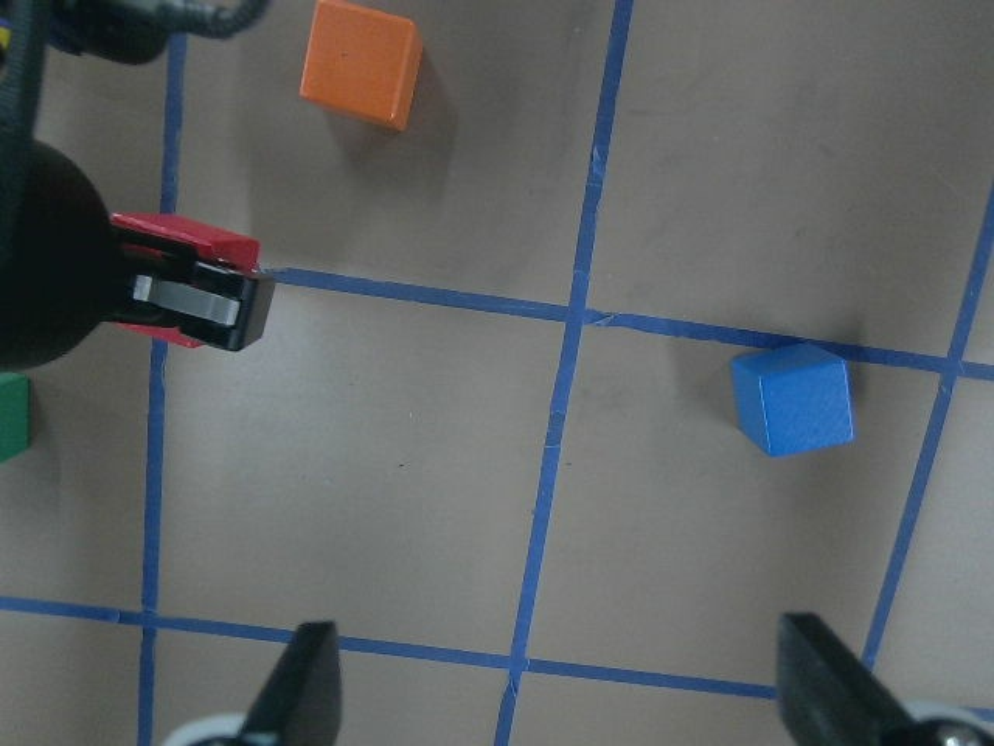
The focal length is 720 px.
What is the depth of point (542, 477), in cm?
45.9
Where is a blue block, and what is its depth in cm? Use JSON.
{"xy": [792, 389], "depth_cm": 39.7}
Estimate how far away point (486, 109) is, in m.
0.412
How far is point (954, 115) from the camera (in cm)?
41.6
